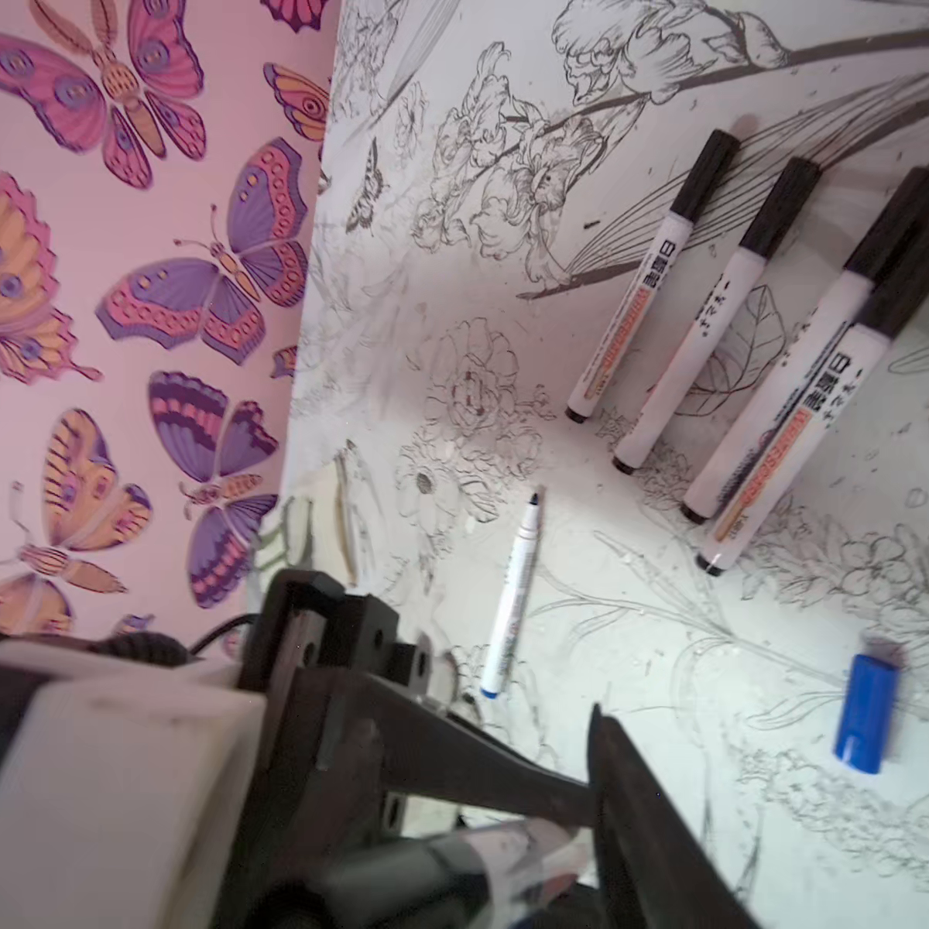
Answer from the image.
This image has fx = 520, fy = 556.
Counting only the direction the gripper points, the blue pen cap is ahead of the jaw tips by 60 millimeters.
The approach-axis offset between the TCP and the uncapped pen is 186 millimeters.
Relative to my fingers, the blue pen cap is on my right.
The TCP must translate sideways to align with the uncapped pen, by 17 millimeters to the right.
